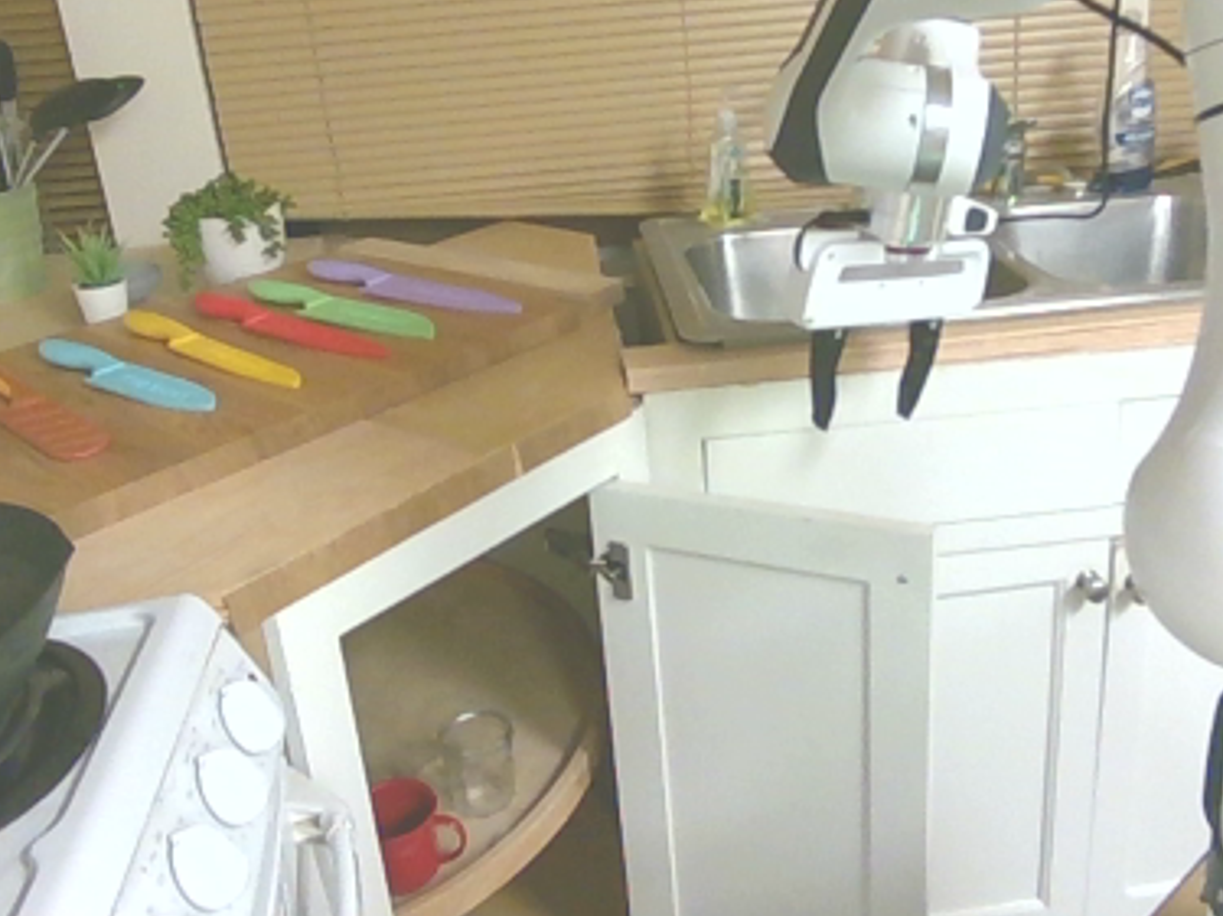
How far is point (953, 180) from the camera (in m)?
0.953
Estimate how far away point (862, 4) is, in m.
0.814
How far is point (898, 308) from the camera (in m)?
1.108
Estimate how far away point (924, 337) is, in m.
1.145
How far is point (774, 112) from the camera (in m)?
0.951
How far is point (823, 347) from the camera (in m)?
1.106
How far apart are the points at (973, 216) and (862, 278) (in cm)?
11.0
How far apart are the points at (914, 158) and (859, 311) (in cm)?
17.9
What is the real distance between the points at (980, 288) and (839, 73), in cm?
33.5
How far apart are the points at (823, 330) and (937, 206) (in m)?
0.139
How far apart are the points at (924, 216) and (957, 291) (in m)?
0.110
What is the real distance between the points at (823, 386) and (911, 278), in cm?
11.9
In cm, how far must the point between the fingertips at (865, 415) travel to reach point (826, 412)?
5.1
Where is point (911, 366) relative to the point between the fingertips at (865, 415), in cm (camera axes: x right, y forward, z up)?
4.1, -0.1, 4.4
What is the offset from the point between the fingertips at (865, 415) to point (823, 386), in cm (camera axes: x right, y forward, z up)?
-4.3, -3.9, 2.6
